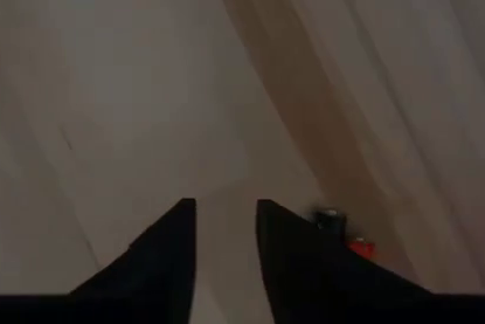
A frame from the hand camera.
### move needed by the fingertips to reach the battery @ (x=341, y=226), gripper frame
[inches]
Travel 2.3 inches to the right, 1.5 inches down and 2.0 inches forward.

